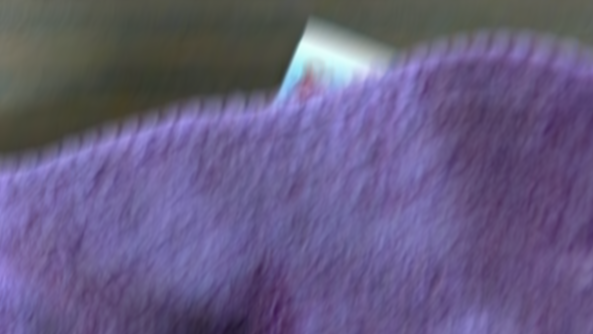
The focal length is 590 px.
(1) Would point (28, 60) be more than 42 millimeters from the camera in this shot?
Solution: yes
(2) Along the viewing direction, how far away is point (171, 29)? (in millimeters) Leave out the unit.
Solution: 93
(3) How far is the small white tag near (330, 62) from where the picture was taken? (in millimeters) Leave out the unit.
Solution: 100
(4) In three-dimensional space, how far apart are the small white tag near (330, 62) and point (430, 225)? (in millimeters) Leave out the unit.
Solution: 31
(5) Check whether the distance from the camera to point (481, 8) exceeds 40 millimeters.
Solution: yes
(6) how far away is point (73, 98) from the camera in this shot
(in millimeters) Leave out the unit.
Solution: 90
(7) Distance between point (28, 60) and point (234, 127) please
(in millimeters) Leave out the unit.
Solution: 35
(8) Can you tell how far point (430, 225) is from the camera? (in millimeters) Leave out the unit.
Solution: 98
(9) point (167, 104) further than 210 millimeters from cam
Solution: no
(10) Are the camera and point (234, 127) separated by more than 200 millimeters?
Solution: no
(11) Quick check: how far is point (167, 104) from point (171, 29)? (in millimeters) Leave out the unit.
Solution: 12
